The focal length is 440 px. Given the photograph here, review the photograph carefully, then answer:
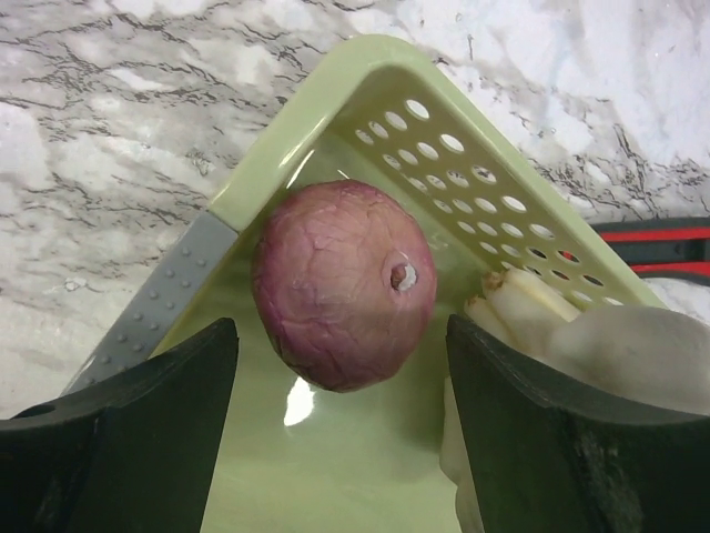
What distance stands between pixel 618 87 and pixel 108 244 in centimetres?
26.0

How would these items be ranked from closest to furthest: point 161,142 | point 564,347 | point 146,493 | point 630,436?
1. point 630,436
2. point 146,493
3. point 564,347
4. point 161,142

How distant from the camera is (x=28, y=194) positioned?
162 millimetres

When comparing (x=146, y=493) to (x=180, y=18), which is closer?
(x=146, y=493)

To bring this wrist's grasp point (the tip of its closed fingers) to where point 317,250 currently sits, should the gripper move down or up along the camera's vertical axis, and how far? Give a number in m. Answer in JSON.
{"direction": "up", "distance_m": 0.025}

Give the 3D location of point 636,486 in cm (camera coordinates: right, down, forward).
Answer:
(3.4, 2.7, 5.3)

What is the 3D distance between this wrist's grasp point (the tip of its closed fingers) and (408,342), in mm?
24

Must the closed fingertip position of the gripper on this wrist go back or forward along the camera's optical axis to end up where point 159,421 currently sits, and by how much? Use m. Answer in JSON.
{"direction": "back", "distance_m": 0.059}

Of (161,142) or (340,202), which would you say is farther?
(161,142)

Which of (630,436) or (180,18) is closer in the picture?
(630,436)

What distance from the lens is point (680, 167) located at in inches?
9.89

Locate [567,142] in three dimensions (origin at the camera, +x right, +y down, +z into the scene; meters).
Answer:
(0.110, -0.066, 0.226)

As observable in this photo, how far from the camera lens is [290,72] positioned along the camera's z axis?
0.181 meters

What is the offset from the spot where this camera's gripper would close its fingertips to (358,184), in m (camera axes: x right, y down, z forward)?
(0.006, -0.049, 0.005)

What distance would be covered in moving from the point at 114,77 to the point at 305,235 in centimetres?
10.4

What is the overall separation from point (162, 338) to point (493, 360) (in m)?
0.078

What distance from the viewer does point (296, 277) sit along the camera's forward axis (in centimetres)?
13.1

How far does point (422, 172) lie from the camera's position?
0.542 feet

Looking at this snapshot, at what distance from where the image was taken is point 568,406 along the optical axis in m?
0.071

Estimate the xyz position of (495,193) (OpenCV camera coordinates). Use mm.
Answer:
(45, -25, 143)

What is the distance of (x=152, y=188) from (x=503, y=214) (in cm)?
13.6

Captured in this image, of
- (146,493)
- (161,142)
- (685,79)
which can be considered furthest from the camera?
(685,79)

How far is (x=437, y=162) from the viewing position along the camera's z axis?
0.149 m

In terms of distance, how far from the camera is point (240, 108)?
0.178 meters

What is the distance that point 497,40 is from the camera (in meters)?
0.206

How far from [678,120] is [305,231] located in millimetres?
239

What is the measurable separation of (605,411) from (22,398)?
0.204m
